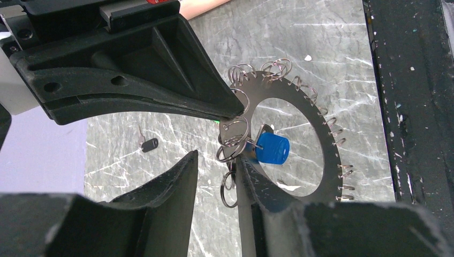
Q1. If the black-tagged key at pixel (150, 144) drifted to the left in the image and the blue-tagged key at pixel (271, 152) didn't move, would the two get closer horizontally?
A1. no

Q2. Would the black-tagged key at pixel (150, 144) get closer to the centre if the camera's view shifted right?
A2. no

